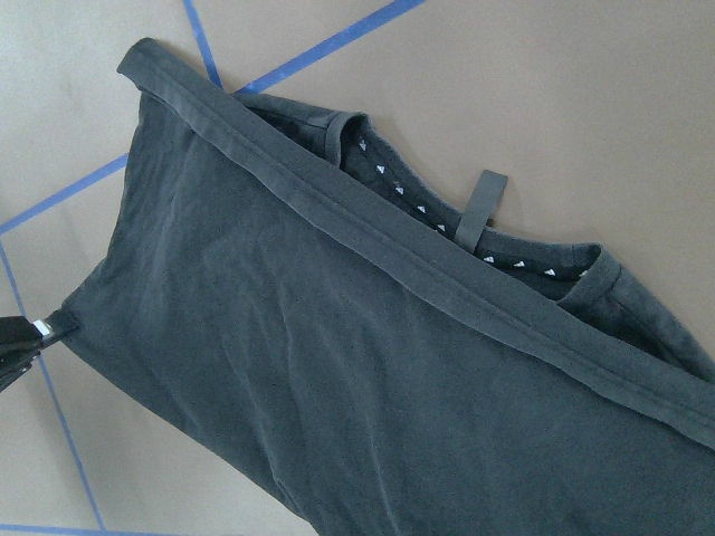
Input: does the spot at pixel (373, 240) sit further than 15 centimetres away from the lens
Output: Yep.
Input: What's the distance to the spot at pixel (318, 289) from the camera position? Roughly is fine.
Output: 40 centimetres.
Input: Tell me the distance from the viewpoint to the collar at (447, 218). Roughly is fine.
Output: 34 centimetres.
Input: Estimate how far from the lens the spot at pixel (525, 88) is. Roughly is fine.
Output: 31 centimetres.
